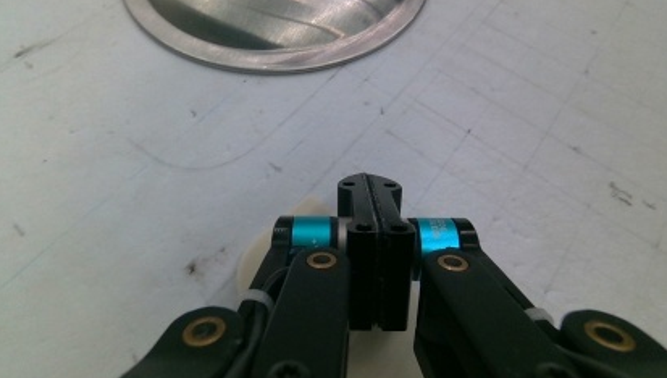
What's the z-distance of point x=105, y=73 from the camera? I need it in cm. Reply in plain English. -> From the viewpoint of this photo, point x=105, y=73 is 13.8 cm away.
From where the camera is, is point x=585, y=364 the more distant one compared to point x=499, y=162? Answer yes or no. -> No.
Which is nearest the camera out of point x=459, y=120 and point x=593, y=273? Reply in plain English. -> Weighing point x=459, y=120 against point x=593, y=273 for camera distance, the nearer is point x=593, y=273.
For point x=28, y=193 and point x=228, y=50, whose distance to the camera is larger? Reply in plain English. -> Of the two, point x=28, y=193 and point x=228, y=50, the farther is point x=228, y=50.
